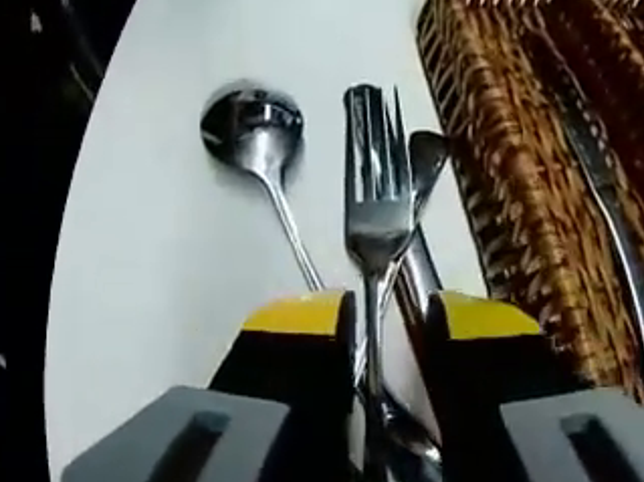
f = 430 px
The picture puts the round-bowled steel spoon at (x=253, y=136) at a depth of 17 cm.
In this image, the depth of the shiny steel fork at (x=376, y=247) is roughly 16 cm.
distance from the shiny steel fork at (x=376, y=247) to the round-bowled steel spoon at (x=253, y=136) is roughly 7 cm
From where the picture was taken, the surface at (x=402, y=192) is about 17 cm away.
In camera coordinates, the surface at (x=505, y=285) has a depth of 14 cm.
The surface at (x=221, y=263) sits 17 cm from the camera.
From the lens, the surface at (x=495, y=154) is about 13 cm away.
A string stretched from the surface at (x=402, y=192) to the surface at (x=505, y=285) would measure 6 cm.
